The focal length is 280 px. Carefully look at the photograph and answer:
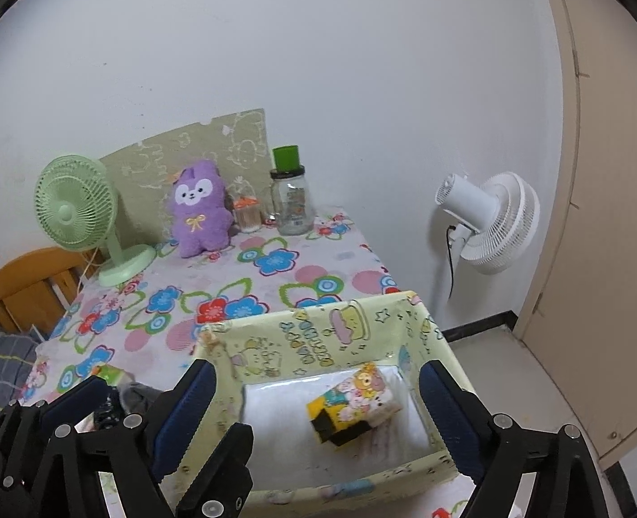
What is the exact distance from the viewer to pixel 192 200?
0.546 meters

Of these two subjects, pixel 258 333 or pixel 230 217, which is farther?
pixel 230 217

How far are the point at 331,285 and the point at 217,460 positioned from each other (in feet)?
1.168

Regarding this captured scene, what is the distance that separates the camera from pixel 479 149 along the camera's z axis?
69.9cm

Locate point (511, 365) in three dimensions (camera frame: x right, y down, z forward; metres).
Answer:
(0.890, 0.460, 0.969)

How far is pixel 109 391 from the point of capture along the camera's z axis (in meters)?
0.218

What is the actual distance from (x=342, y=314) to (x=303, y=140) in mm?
524

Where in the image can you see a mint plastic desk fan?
[77, 204]

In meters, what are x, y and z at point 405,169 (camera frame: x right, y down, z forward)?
(0.236, -0.248, 0.706)

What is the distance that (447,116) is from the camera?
0.641 m

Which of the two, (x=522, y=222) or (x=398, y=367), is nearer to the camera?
(x=398, y=367)

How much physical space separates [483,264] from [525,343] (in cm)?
84.0

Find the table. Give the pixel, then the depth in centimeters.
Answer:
(274,267), 48.2 centimeters

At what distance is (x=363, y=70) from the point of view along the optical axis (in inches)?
22.06

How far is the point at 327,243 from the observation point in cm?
54.6

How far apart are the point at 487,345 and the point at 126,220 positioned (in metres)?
1.503

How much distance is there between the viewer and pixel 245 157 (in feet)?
2.049

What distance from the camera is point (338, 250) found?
51.3 centimetres

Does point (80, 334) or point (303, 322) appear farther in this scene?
point (80, 334)
